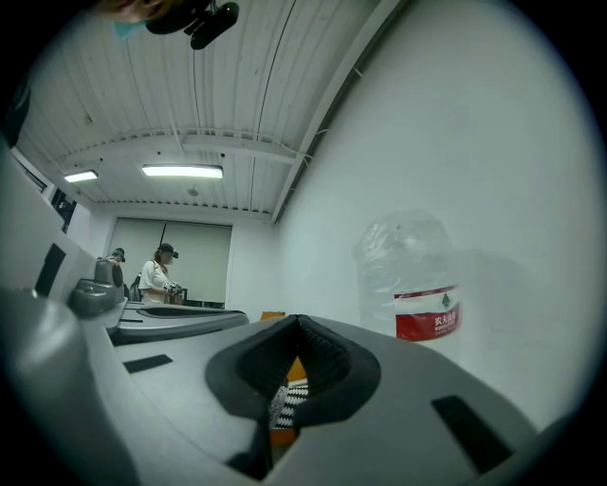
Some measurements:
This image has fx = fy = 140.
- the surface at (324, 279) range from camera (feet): 4
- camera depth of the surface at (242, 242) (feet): 10
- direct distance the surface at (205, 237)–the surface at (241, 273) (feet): 4
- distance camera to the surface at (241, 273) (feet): 9
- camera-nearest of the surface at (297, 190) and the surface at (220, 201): surface at (297, 190)
